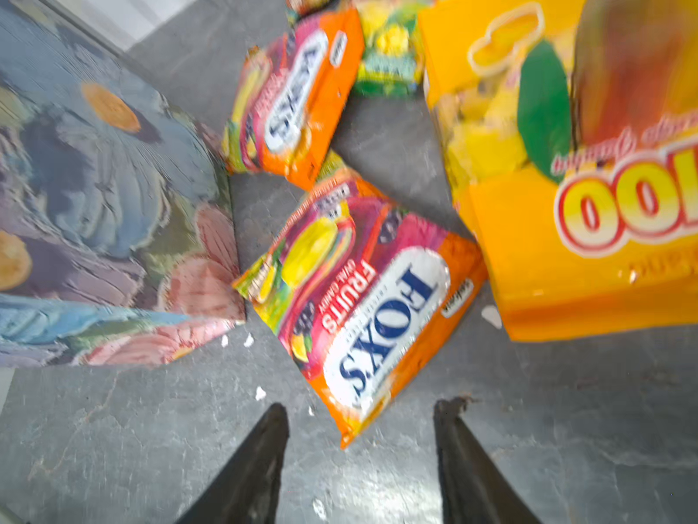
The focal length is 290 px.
Operator: Give the depth of the spot at 149,176 relative to the camera. (Unit: centimetres) Roughly is fine. Number only.
Robot: 22
Operator: Looking from the camera, how much further away is the spot at 104,216 than the spot at 600,343, in centimetres? Roughly is fine. Number only.
Robot: 3
Operator: Distance to the spot at 22,146 exceeds distance to the spot at 229,490 by how much, in centimetres? Roughly is fine. Number only.
Robot: 9
Operator: camera to the spot at 200,246 distance pls
(Unit: centimetres) Roughly is fine. Number only.
Robot: 24
Operator: Estimate the real-world distance between the spot at 200,246 and the spot at 600,343. (Unit: centimetres) Roughly is fine. Number only.
Robot: 27
Operator: How far does the camera sit from the spot at 70,445, in centimetres? Roughly is fine. Number only.
Robot: 35
